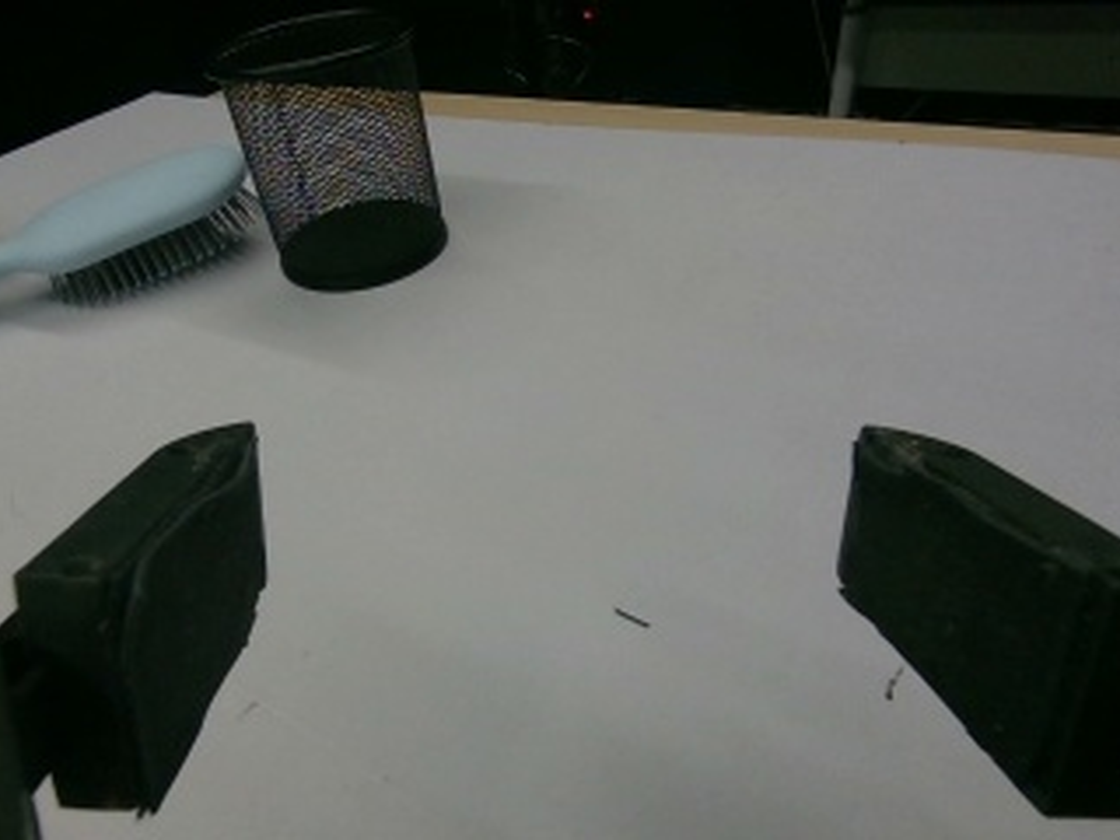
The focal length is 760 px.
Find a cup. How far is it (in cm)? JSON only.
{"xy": [313, 75], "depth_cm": 28.6}
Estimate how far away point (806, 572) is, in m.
0.198
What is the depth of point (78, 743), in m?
0.065
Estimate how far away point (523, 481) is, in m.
0.239
